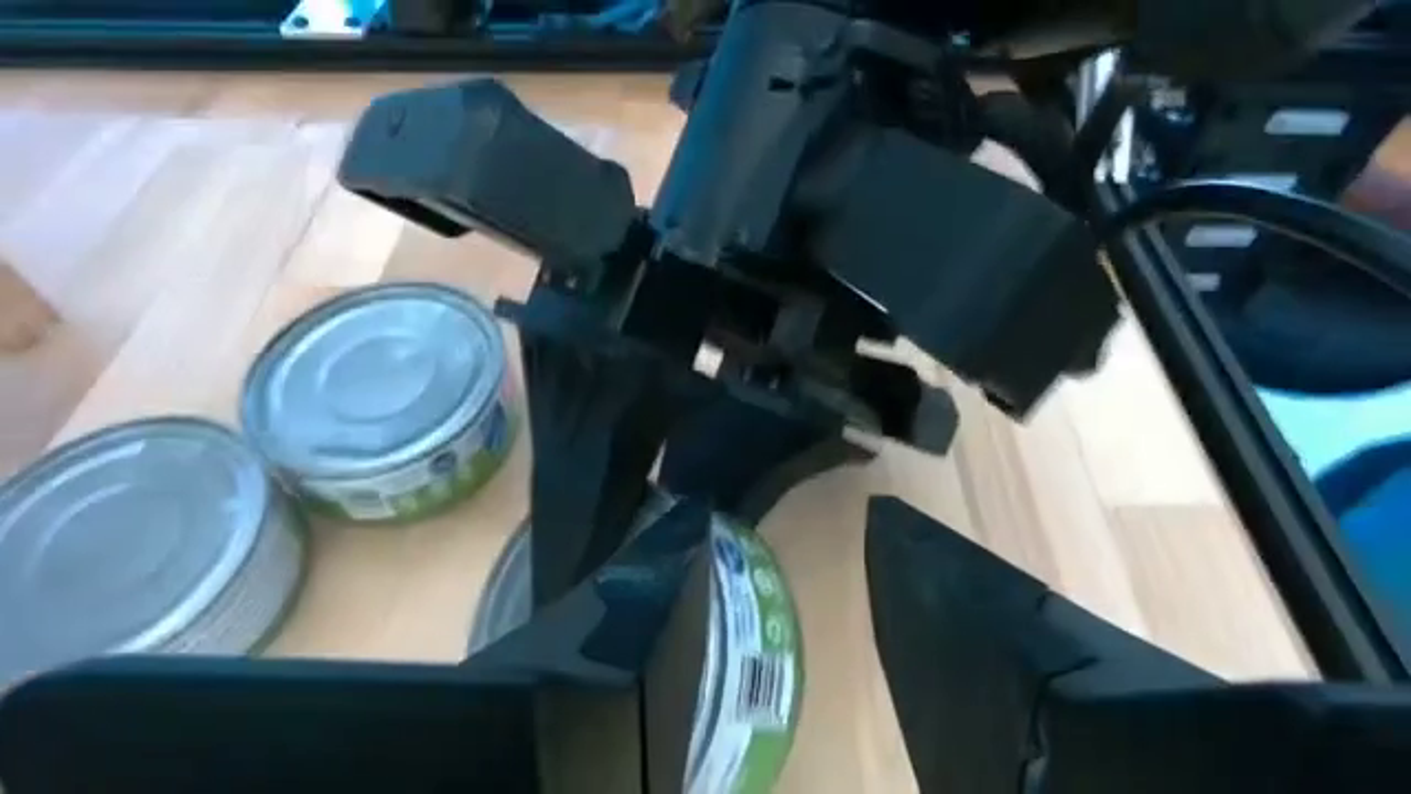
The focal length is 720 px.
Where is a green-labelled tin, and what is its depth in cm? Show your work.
Location: (375, 400)
Opposite edges: (243, 402), (508, 402)
Size in pixels = 508 - 243 = 265 px
Physical size ~ 8.3 cm
Distance = focal length * physical size / size in pixels = 720 * 8.3 / 265 = 22.6 cm
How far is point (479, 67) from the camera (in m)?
0.419
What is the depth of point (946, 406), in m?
0.222
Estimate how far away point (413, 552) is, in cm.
23.0
